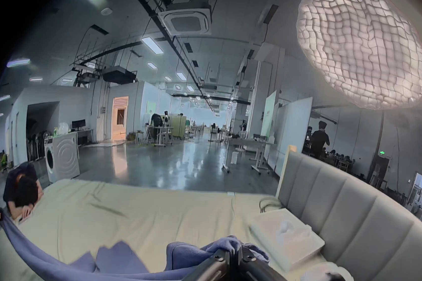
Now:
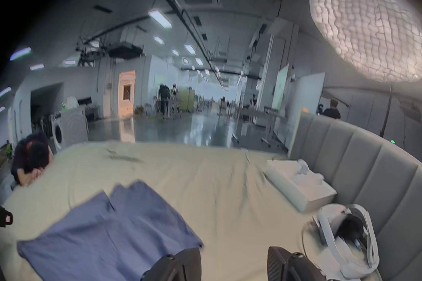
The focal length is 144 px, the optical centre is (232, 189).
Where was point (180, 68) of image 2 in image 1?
[172, 95]
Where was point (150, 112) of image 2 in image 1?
[141, 139]
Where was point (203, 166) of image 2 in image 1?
[186, 222]
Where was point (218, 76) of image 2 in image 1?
[209, 102]
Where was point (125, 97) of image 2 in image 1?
[119, 122]
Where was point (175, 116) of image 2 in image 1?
[167, 143]
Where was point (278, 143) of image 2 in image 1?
[269, 170]
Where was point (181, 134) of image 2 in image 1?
[172, 162]
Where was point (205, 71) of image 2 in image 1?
[196, 97]
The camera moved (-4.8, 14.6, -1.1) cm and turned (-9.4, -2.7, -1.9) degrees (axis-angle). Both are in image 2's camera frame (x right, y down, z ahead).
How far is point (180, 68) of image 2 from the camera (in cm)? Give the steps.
Match in image 1: (172, 95)
Lens distortion: too large to triangulate
Depth ≈ 494.9 cm
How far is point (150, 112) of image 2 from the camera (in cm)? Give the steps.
Match in image 1: (141, 139)
Lens distortion: too large to triangulate
Depth ≈ 498.0 cm
